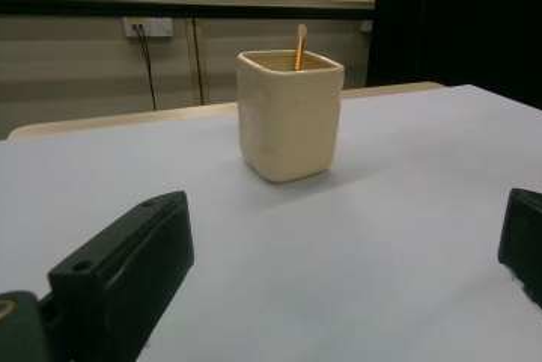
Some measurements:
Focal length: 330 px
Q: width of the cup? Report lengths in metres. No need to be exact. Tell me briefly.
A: Best guess: 0.10 m.
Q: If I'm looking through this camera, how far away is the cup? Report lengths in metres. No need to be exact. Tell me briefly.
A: Its depth is about 0.28 m.
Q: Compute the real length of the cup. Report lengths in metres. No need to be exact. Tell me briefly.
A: It measures roughly 0.14 m.
